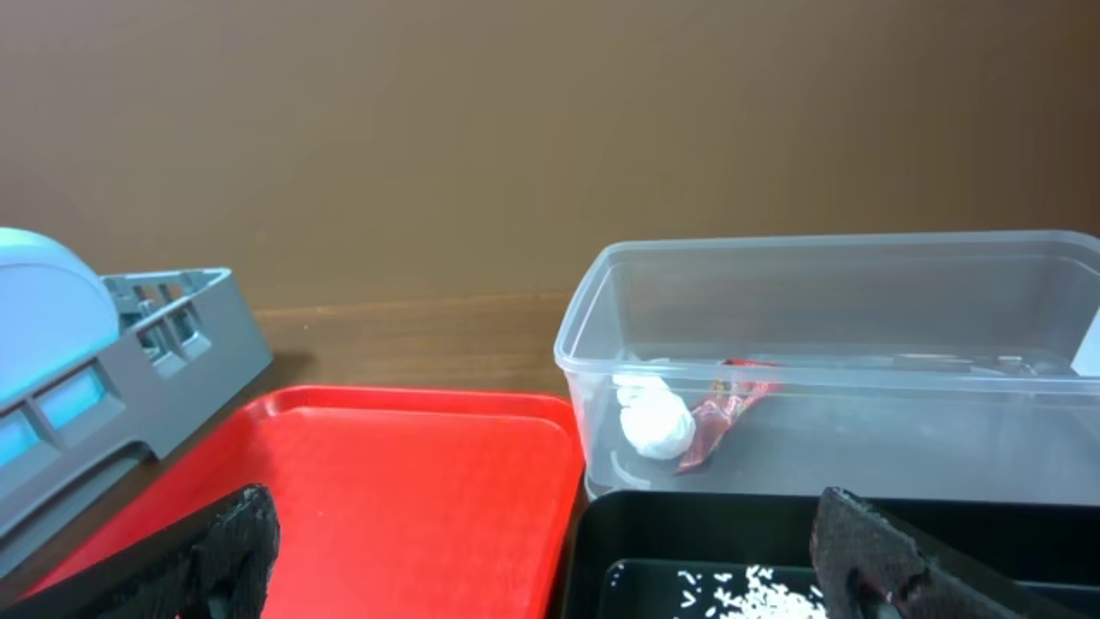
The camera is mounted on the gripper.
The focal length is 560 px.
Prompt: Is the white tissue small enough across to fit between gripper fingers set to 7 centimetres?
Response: yes

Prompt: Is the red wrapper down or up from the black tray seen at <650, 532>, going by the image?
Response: up

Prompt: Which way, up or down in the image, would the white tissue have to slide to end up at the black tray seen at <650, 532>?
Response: down

